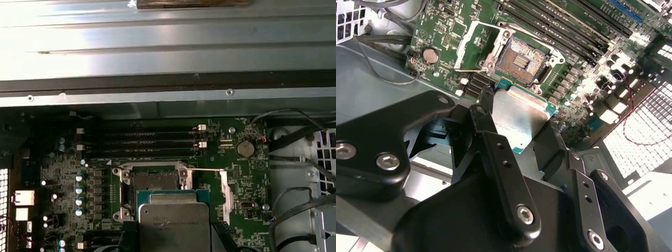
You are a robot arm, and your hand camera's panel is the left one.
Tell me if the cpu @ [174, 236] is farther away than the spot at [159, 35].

no

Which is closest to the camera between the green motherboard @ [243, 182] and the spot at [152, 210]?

the spot at [152, 210]

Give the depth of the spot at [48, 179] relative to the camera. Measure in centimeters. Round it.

31 cm

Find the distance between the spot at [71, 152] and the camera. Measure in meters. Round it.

0.31 m

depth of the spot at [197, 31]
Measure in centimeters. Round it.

35 cm

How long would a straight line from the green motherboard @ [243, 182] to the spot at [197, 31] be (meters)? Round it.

0.21 m

